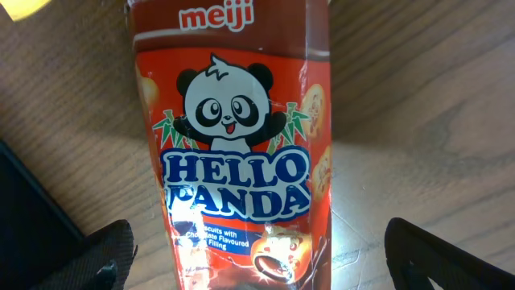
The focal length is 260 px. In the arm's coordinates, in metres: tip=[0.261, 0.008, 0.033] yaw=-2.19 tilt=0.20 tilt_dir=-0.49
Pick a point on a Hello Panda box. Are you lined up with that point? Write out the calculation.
Hello Panda box: at (233, 55)
Going straight down, the gripper lands at: (254, 235)
Offset right in the image ≈ -0.006 m
Offset up in the image ≈ 0.064 m
Image right, in the arm's axes = (cos(yaw), sin(yaw)) = (cos(-2.19), sin(-2.19)) = (-0.580, -0.814)
Image up, in the arm's axes = (-sin(yaw), cos(yaw)) = (0.814, -0.580)
Move = offset right * image right + offset up * image up = -0.006 * (-0.580, -0.814) + 0.064 * (0.814, -0.580) = (0.056, -0.032) m
Goal = tip + move = (0.261, 0.008) + (0.056, -0.032) = (0.317, -0.024) m
Distance to move = sqrt(0.056^2 + (-0.032)^2) = 0.064 m
Lined up (within 0.02 m)? 0.064 >= 0.02, so no
